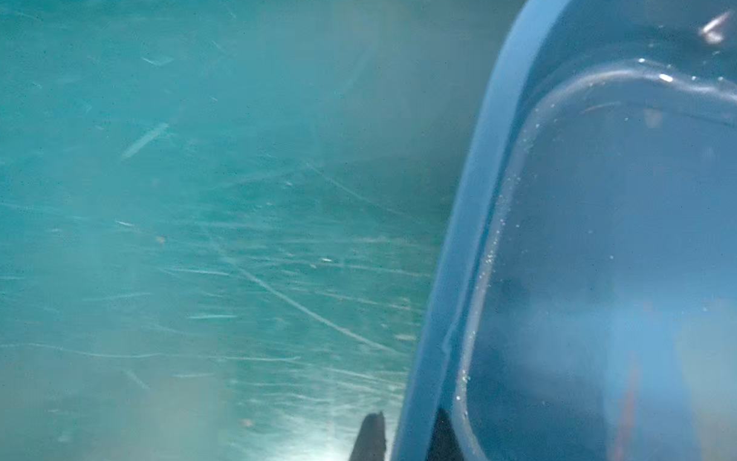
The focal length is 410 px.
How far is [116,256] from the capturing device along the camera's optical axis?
183 millimetres

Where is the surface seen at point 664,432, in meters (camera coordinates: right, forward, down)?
(0.095, 0.127, 0.060)

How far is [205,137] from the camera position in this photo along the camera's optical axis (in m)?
0.172

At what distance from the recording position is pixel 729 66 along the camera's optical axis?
11.6 centimetres

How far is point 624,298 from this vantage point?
131 mm

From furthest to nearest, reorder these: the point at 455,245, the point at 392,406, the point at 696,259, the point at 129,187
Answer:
the point at 129,187, the point at 392,406, the point at 696,259, the point at 455,245

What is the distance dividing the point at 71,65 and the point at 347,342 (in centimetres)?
16.9

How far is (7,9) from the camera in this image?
19.7 cm

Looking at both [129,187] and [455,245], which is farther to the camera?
[129,187]

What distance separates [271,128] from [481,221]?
0.374 feet

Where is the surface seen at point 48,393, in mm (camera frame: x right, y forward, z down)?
(-143, 192, 68)

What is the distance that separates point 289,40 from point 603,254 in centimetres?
13.9

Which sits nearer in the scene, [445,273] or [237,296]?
[445,273]

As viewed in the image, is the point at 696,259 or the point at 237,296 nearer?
the point at 696,259

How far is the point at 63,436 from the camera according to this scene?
190mm

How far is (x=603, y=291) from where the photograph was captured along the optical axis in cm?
13.2

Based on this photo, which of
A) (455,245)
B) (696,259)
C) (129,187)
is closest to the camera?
(455,245)

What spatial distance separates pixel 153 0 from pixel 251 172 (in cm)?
8.5

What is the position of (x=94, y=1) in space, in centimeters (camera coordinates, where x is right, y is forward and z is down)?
(-12.2, 18.5, -9.6)

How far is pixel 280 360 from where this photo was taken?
6.52 inches

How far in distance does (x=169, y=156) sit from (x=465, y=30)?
0.130m

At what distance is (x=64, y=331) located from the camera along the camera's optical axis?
0.621 feet

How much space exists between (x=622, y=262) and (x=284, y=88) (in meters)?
0.138
